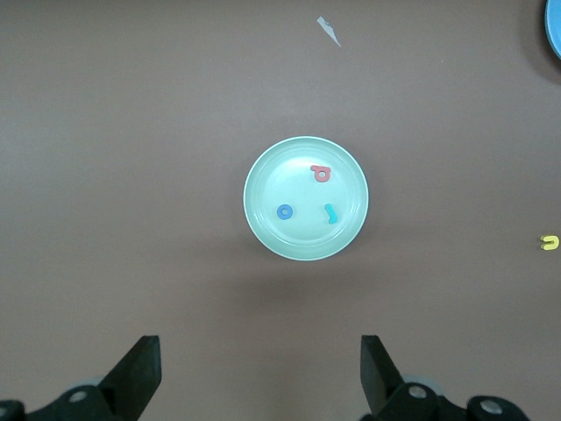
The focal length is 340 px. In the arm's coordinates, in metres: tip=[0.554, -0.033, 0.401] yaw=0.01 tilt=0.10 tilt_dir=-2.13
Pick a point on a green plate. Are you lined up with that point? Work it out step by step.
Green plate: pixel (273, 233)
Going straight down, the gripper lands at: (290, 209)
Offset right in the picture ≈ -0.029 m
Offset up in the picture ≈ -0.039 m
Picture right, in the arm's axes = (cos(yaw), sin(yaw)) = (cos(0.01), sin(0.01)) = (1.000, 0.010)
Picture up, in the arm's axes = (-sin(yaw), cos(yaw)) = (-0.010, 1.000)
Move = offset right · picture right + offset up · picture up = -0.029 · (1.000, 0.010) + (-0.039) · (-0.010, 1.000) = (-0.029, -0.039) m
Goal = tip + move = (0.554, -0.033) + (-0.029, -0.039) = (0.525, -0.072) m
Length of the move = √((-0.029)² + (-0.039)²) = 0.049 m
Lined up (within 0.02 m)? 0.049 ≥ 0.02, so no
